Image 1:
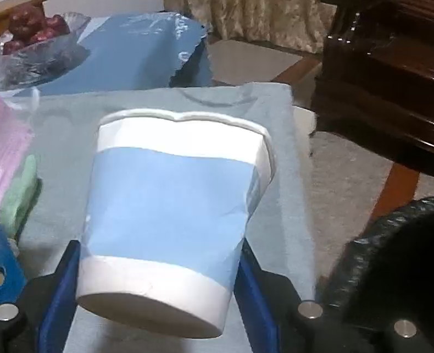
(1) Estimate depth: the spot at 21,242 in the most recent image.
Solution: 282 mm
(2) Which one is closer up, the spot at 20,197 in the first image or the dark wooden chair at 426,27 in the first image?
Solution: the spot at 20,197 in the first image
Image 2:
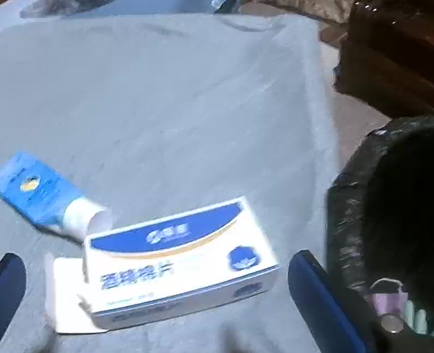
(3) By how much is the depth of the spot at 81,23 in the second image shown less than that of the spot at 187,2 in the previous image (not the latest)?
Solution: 1798 mm
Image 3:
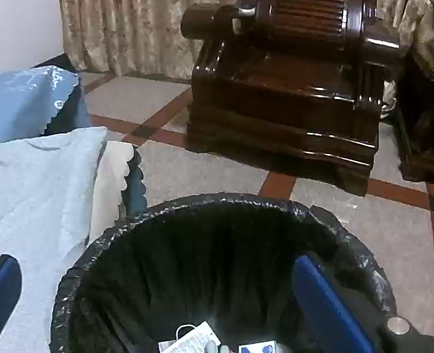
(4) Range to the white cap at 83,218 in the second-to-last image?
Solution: 210 mm
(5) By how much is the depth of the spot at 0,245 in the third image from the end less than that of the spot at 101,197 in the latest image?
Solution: 280 mm
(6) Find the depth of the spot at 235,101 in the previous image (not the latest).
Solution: 343 mm
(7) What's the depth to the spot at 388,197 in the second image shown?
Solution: 306 mm
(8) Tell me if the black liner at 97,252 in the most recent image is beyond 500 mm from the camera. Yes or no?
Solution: no
